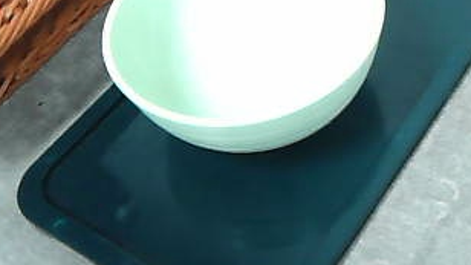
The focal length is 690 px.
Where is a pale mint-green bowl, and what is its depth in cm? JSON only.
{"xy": [240, 37], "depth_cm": 36.7}
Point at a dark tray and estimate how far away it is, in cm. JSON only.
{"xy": [165, 213], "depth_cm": 33.6}
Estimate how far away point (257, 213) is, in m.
0.330
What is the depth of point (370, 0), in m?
0.330
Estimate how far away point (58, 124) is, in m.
0.383
